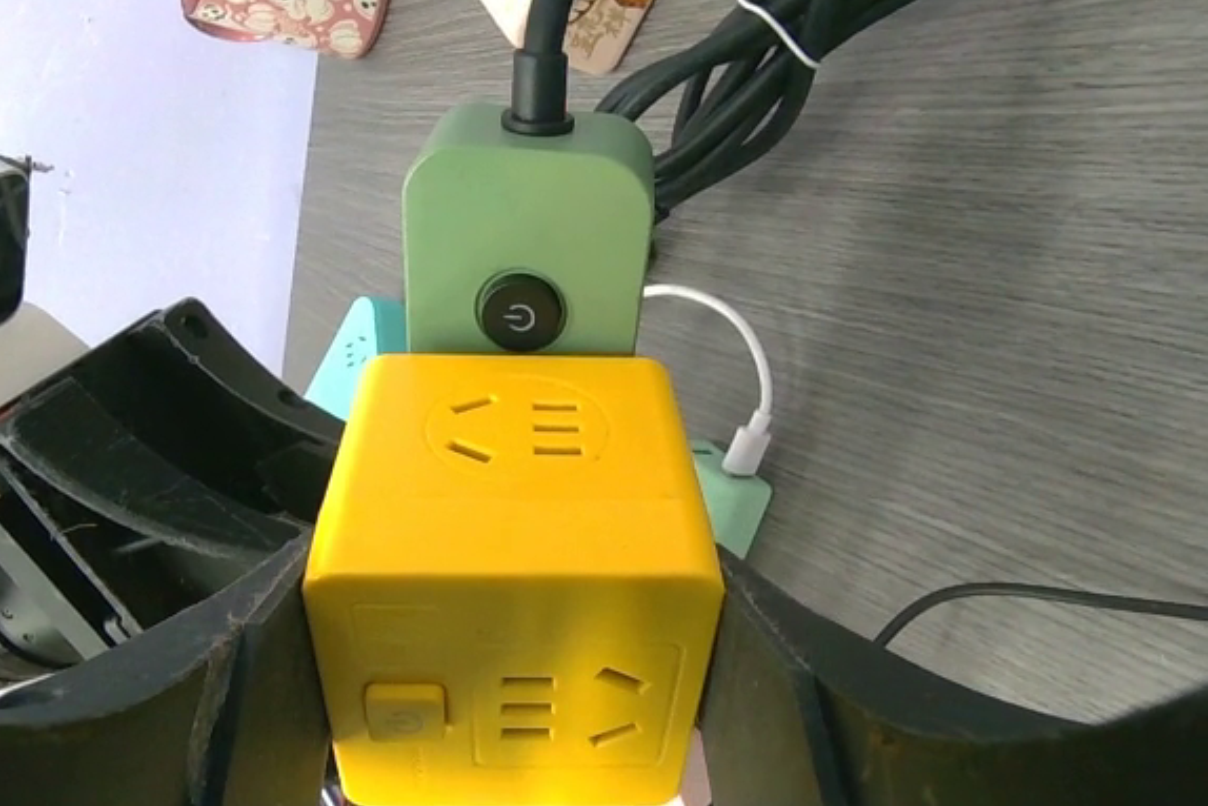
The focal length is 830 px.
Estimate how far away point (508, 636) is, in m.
0.11
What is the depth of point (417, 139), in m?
0.52
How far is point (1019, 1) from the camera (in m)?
0.23
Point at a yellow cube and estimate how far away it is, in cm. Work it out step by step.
Pixel: (514, 579)
Edges: (308, 580), (720, 580)
Size in the image = 720 - 308 = 412 px
Actual size ≈ 5.6 cm
Depth = focal length × actual size / size in the image = 830 × 5.6 / 412 = 11.3 cm
